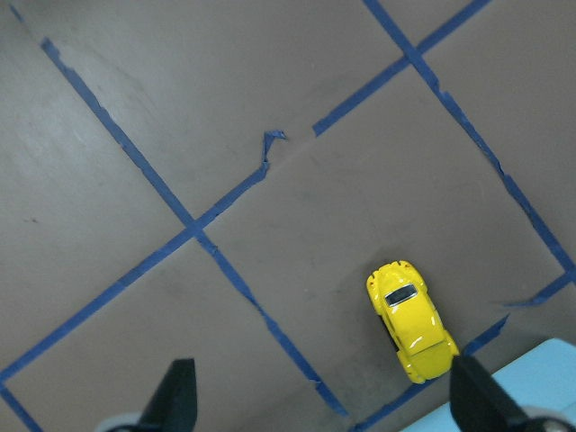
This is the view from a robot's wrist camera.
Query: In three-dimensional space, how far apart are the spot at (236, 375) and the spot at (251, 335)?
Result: Around 4.1cm
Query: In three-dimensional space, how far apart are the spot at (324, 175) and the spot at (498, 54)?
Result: Around 17.7cm
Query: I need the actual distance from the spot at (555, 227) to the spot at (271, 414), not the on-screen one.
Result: Around 30.3cm
